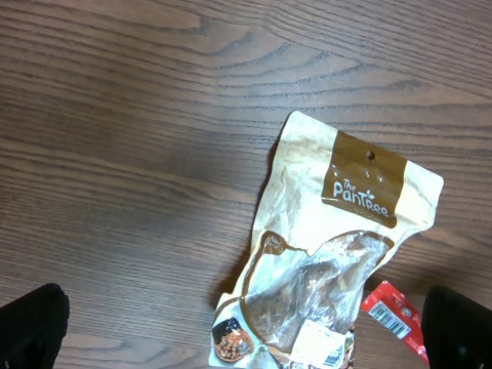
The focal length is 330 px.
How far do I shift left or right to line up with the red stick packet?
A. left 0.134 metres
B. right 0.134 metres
B. right 0.134 metres
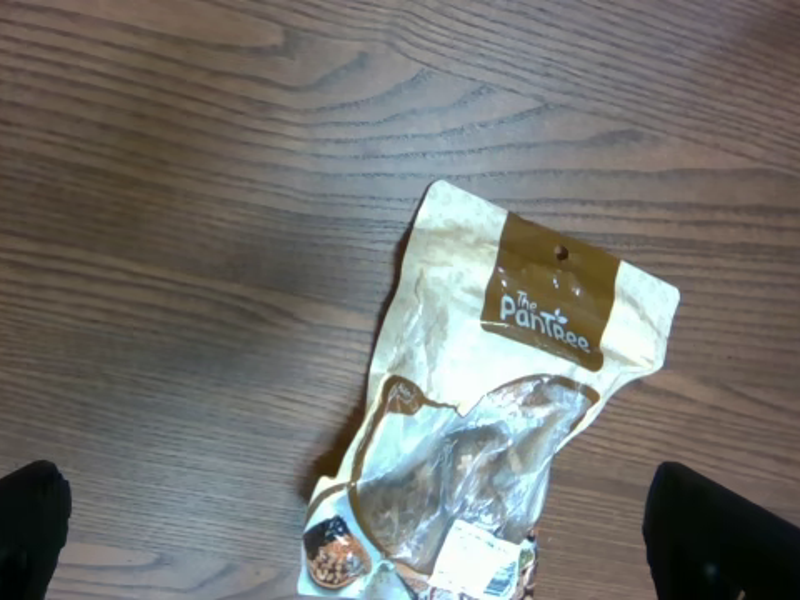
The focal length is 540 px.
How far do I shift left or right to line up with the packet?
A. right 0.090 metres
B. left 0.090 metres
A. right 0.090 metres
